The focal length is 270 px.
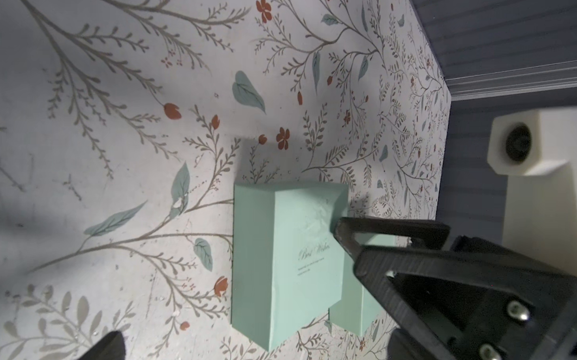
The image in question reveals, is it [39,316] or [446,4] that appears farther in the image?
[446,4]

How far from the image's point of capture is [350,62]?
11.08 inches

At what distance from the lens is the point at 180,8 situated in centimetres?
13.1

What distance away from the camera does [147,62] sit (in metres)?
0.119

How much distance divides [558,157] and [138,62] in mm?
196

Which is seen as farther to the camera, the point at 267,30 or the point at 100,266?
the point at 267,30

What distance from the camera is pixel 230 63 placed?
15.9 cm

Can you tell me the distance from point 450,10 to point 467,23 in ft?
0.162

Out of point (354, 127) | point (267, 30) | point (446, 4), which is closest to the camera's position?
point (267, 30)

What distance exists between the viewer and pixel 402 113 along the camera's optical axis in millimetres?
424

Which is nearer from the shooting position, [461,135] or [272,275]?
[272,275]

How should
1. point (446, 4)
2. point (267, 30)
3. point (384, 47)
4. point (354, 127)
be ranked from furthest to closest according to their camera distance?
point (446, 4), point (384, 47), point (354, 127), point (267, 30)

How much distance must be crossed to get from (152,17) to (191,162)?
66 mm

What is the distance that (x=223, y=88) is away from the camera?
15.6 centimetres

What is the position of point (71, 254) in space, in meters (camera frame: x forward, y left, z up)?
(0.098, 0.090, -0.029)

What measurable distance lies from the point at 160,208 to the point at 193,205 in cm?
2.0

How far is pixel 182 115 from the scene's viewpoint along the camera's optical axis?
13.6 cm

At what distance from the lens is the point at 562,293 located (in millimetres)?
103

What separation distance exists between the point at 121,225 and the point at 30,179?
1.50 inches

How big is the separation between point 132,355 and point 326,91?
0.230m

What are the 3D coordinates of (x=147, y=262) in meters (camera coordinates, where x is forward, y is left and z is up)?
(0.124, 0.071, -0.039)

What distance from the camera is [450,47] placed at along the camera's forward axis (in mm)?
591

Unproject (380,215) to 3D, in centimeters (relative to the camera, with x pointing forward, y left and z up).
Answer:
(38.5, -12.3, -4.6)
